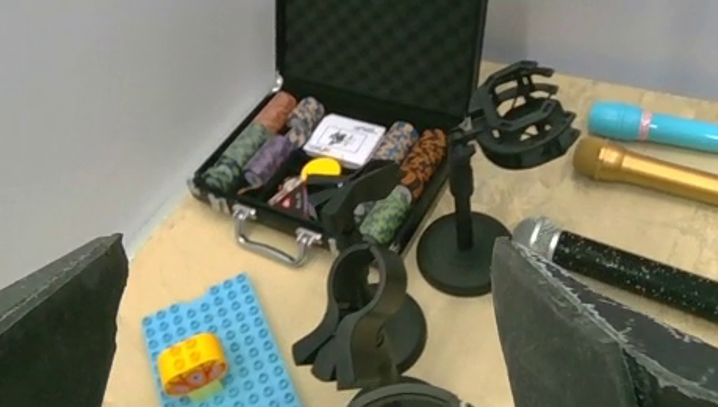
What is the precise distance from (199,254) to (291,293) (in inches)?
5.50

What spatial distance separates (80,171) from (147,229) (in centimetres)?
13.2

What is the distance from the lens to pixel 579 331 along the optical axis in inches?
3.84

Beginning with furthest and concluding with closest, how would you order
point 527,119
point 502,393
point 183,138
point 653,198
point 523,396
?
point 183,138
point 653,198
point 502,393
point 527,119
point 523,396

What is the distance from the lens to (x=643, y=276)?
0.67 metres

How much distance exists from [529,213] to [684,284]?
186 mm

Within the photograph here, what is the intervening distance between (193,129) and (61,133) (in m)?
0.21

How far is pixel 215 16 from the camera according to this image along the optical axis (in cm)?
89.5

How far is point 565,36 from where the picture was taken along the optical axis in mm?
927

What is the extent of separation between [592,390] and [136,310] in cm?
76.1

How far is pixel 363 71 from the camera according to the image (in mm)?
898

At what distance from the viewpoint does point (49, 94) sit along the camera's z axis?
708 millimetres

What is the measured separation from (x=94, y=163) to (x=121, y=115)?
2.61 inches

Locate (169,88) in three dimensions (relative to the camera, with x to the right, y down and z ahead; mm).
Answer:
(-247, -150, 858)

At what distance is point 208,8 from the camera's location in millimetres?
879

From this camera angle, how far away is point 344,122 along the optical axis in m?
0.90

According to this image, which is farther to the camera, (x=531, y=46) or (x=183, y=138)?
(x=531, y=46)

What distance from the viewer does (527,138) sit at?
591 mm

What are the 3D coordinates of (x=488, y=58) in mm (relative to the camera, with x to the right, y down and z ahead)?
(197, -221, 1014)

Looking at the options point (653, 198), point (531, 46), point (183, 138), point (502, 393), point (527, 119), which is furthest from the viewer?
point (531, 46)

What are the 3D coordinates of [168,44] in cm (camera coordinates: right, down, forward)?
(-24.3, -20.2, 83.4)

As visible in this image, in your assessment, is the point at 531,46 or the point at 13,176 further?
the point at 531,46

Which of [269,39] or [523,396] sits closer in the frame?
[523,396]
